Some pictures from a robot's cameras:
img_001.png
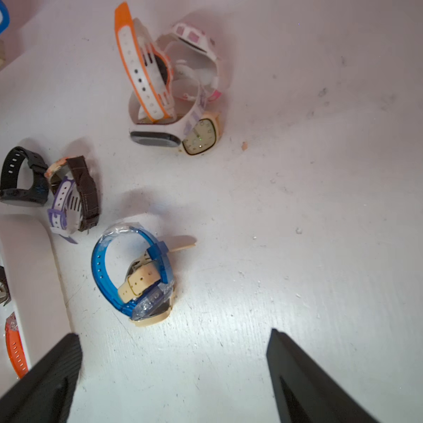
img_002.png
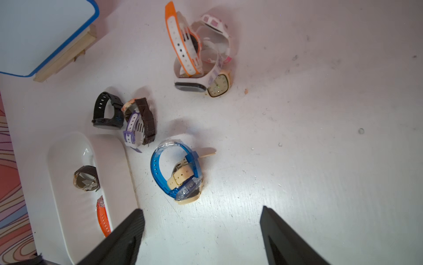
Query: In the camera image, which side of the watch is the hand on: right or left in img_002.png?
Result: Right
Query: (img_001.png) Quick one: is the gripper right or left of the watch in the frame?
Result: Right
